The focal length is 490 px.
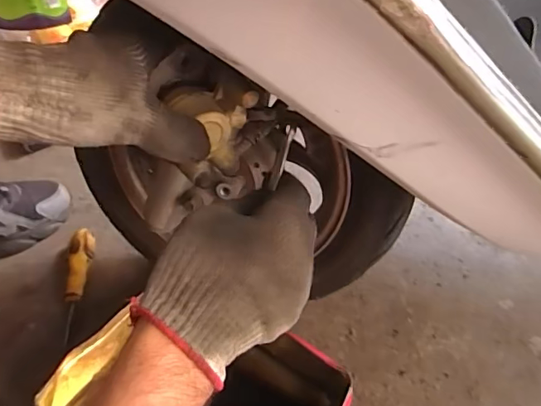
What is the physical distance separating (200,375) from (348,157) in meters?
0.26

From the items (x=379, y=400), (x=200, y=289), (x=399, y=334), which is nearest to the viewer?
(x=200, y=289)

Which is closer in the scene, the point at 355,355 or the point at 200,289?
the point at 200,289

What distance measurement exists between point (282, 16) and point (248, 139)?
0.437 ft

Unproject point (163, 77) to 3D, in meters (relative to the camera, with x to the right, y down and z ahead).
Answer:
(-0.071, -0.083, 0.324)

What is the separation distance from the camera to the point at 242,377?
0.57 m

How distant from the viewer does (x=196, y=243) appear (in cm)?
27.3

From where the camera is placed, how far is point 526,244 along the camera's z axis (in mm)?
375

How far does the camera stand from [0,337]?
60.3cm

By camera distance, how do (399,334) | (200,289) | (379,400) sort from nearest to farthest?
(200,289)
(379,400)
(399,334)

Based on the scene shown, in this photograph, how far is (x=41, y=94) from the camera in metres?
0.26

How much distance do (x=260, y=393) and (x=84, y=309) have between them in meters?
0.25

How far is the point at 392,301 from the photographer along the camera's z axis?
63.9 centimetres

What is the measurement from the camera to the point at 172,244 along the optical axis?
27.7 cm

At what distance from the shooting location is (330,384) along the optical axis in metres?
0.56

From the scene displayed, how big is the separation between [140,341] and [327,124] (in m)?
0.15

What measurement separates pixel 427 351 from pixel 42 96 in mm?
509

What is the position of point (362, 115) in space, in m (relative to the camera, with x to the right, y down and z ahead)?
(0.050, -0.048, 0.268)

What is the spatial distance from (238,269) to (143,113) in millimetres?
105

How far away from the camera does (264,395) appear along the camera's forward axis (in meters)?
0.56

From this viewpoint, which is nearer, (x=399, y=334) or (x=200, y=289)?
(x=200, y=289)

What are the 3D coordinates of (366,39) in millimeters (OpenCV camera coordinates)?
(45, -76, 229)

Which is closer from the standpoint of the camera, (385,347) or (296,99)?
(296,99)
